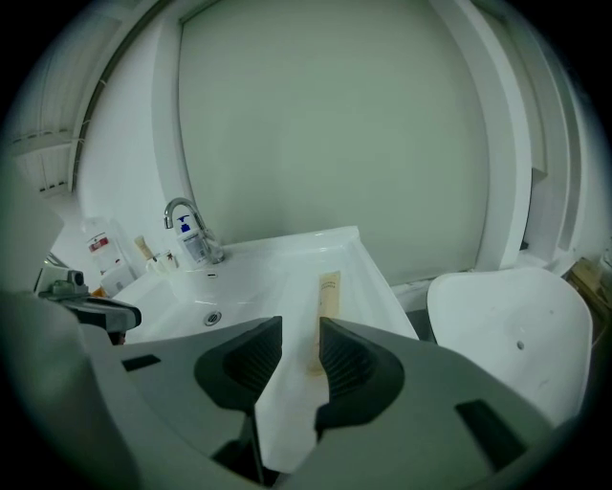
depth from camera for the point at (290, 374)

approximately 0.15m

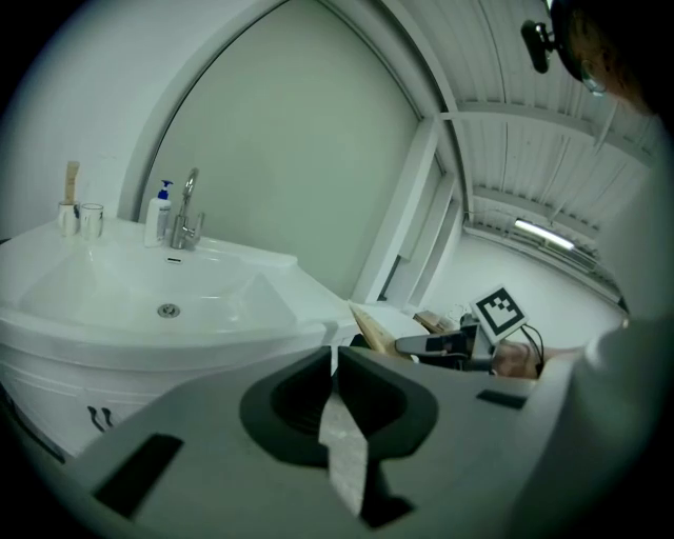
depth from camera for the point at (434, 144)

approximately 1.22m

